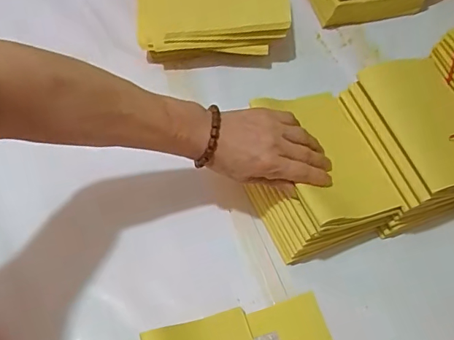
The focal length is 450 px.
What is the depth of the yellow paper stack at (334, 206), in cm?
50.6
